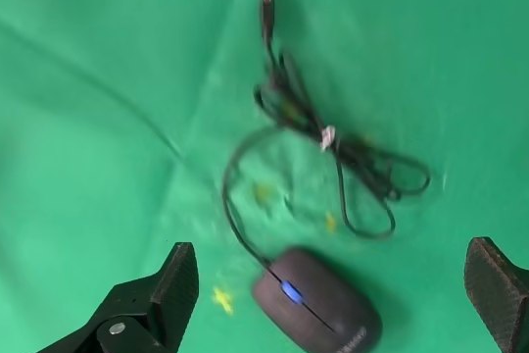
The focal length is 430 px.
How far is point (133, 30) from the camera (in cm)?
27.0
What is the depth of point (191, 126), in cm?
29.6
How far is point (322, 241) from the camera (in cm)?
33.1
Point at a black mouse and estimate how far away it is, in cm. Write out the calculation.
Location: (319, 309)
Edge pixels: (267, 269), (368, 350)
Size in the image = √((368 - 267)² + (350 - 269)²) = 129 px
Physical size ≈ 10.6 cm
Distance = focal length × physical size / size in the image = 430 × 10.6 / 129 = 35.3 cm
